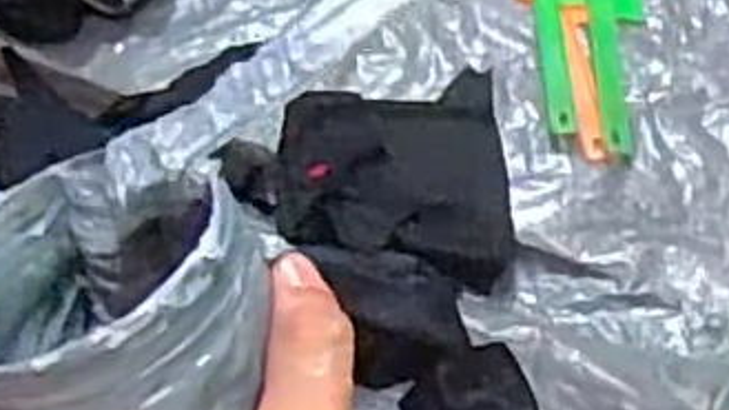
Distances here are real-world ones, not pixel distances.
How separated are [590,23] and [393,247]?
0.25m

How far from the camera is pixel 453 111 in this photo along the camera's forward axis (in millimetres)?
827

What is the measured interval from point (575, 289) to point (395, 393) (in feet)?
0.42

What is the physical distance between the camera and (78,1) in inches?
35.57

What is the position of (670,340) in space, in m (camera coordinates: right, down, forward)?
(0.172, 0.076, 0.711)

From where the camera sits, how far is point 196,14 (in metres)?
0.90

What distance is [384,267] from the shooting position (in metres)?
0.71

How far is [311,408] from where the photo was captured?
12.92 inches

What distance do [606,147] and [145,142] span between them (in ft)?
1.64

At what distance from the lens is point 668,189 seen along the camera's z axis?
775mm

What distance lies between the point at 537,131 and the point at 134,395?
531 millimetres

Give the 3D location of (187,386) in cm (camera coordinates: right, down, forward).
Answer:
(-4.4, 4.5, 31.9)

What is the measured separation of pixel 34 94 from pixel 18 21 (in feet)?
0.23

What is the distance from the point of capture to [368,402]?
0.68 m

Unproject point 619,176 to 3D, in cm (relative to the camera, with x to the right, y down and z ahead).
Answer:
(16.0, -1.8, 78.2)

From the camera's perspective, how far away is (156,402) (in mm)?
317

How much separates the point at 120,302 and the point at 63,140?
1.594 feet

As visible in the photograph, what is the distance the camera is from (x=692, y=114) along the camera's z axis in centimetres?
82.0
